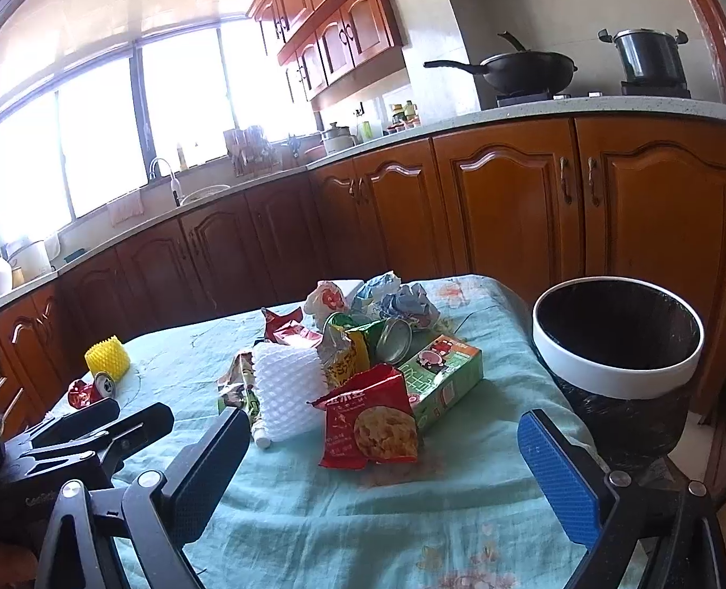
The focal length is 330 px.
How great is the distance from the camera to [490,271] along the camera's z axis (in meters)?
0.890

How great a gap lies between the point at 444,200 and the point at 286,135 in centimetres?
137.1

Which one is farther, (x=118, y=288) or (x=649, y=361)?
(x=118, y=288)

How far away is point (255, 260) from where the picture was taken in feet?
4.944

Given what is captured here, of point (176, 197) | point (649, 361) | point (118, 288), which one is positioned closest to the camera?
point (649, 361)

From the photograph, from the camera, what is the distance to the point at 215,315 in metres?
1.454

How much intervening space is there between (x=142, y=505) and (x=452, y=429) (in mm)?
209

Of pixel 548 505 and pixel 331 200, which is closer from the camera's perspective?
pixel 548 505

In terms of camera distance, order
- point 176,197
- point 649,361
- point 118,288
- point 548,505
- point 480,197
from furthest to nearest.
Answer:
point 176,197 > point 118,288 > point 480,197 > point 649,361 > point 548,505

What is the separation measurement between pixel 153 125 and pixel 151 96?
219 millimetres

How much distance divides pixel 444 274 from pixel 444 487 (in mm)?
936

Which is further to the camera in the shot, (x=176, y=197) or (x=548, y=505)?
(x=176, y=197)

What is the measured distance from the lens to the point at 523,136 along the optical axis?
0.624 meters

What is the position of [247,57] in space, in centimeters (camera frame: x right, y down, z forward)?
(-81.1, -163.4, 168.1)

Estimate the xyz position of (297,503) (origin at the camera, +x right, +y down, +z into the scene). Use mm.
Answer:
(-45, 138, 180)

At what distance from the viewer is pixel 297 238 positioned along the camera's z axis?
159.6cm

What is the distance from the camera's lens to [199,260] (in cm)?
136.3

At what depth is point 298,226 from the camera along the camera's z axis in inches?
62.25

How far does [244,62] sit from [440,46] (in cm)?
147.3

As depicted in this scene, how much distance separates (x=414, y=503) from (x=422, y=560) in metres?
0.039

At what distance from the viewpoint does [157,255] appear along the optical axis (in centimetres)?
124.6

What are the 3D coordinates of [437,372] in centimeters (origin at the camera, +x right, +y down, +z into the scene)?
(5.8, 6.0, 24.1)

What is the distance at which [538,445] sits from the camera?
8.4cm
